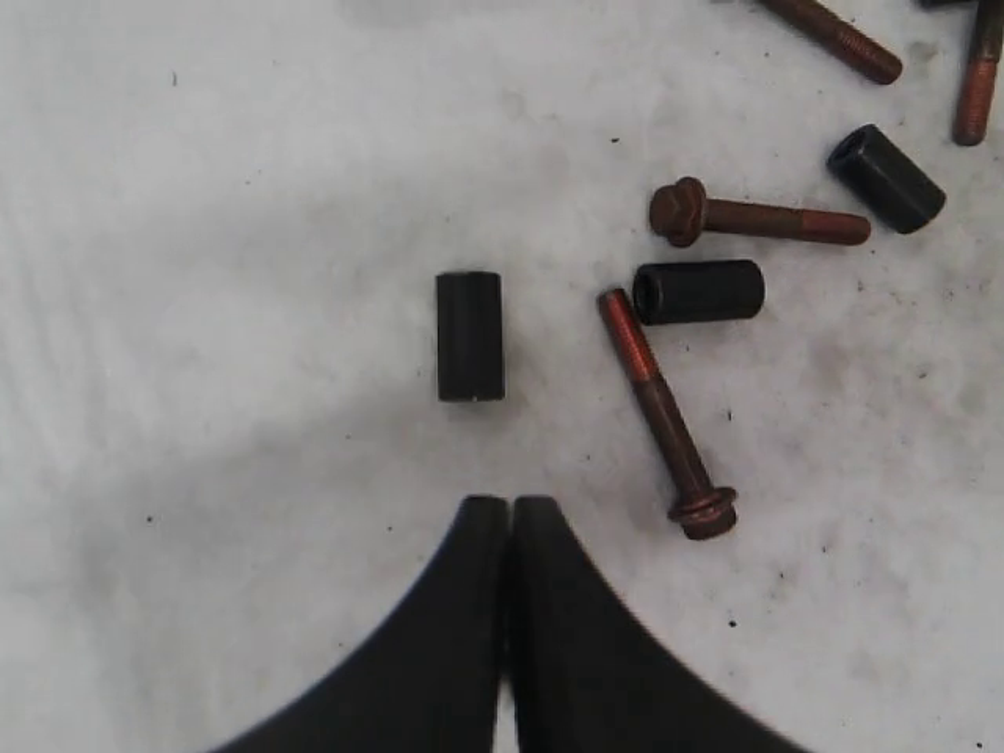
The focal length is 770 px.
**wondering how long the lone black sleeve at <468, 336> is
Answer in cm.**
3.4 centimeters.

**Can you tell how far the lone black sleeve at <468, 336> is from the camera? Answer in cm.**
The camera is 20.2 centimeters from the lone black sleeve at <468, 336>.

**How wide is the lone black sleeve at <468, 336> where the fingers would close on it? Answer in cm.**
1.7 centimeters wide.

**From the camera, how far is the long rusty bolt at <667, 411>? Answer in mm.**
221 millimeters, roughly.

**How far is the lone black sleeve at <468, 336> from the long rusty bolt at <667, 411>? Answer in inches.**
Estimated: 2.5 inches.

